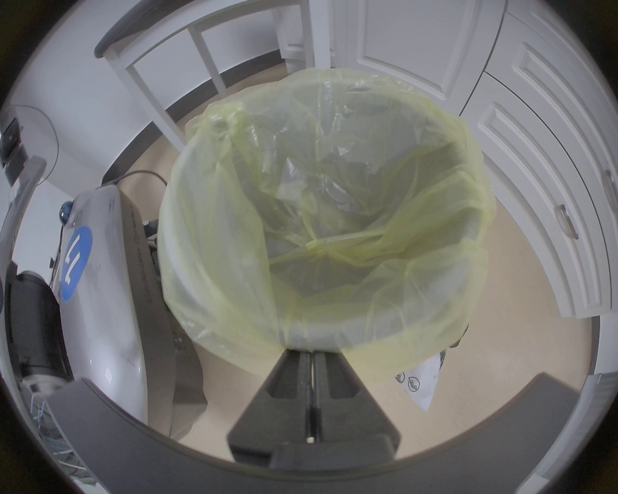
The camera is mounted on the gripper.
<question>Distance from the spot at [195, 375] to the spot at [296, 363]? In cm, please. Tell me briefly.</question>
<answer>28.2 cm or so.</answer>
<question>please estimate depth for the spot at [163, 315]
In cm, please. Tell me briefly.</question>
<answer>Close to 14.7 cm.</answer>
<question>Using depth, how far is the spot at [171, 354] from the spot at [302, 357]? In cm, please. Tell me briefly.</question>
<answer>About 18.3 cm, straight-line.</answer>
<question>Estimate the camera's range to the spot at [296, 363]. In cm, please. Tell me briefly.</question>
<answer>6.4 cm from the camera.</answer>
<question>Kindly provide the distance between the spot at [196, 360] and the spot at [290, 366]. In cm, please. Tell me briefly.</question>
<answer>Straight line: 29.0 cm.</answer>
